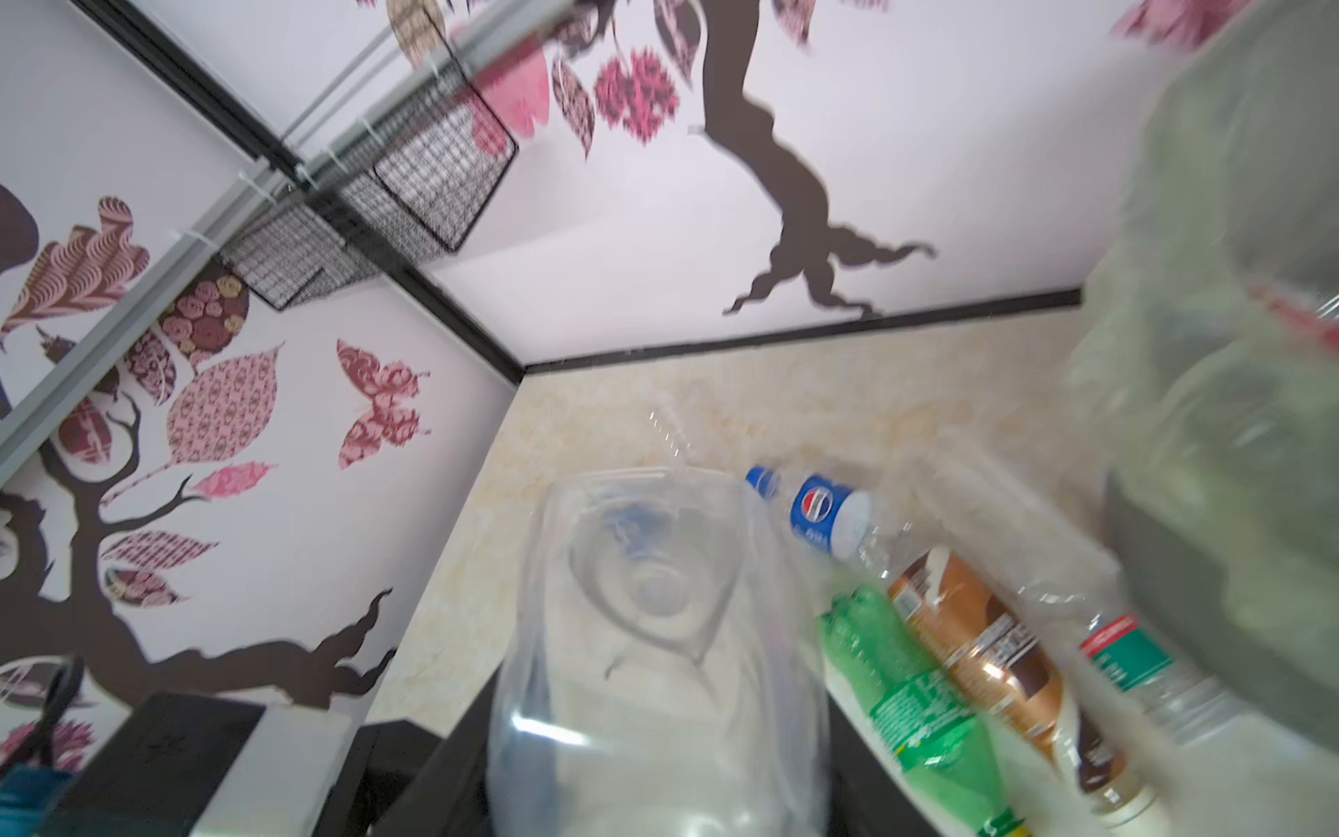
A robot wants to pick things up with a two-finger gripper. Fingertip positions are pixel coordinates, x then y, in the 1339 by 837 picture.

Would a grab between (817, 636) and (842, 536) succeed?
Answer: No

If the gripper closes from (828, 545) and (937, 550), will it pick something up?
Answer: No

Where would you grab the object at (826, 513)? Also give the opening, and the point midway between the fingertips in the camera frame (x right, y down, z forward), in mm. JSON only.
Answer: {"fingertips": [[786, 520], [882, 520]], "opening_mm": 82, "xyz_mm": [164, 103, 420]}

